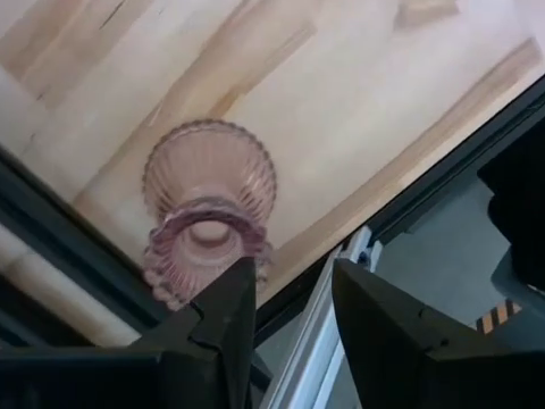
For this image, is the surface at [384, 336] less than 0.093 m away from the camera? (Y/N) Answer: Y
How far from the camera would you say the surface at [184, 281] is? Roughly is fine. Tell me briefly. Answer: Estimated at 0.19 m.
Depth estimate for the surface at [106, 155], please. Roughly is fine. Answer in a sentence. Answer: The surface at [106, 155] sits about 0.19 m away.
What's the depth of the surface at [366, 203] in this frame? Roughly is fine. Tell me briefly. Answer: 0.23 m.
what is distance of the surface at [529, 57] to the camera
Roughly is fine. Tell me briefly. Answer: About 0.21 m.
Give the 3D distance separating the surface at [184, 281] and the surface at [366, 203]. Roughly is fine. Tell me briefly. Answer: roughly 0.12 m
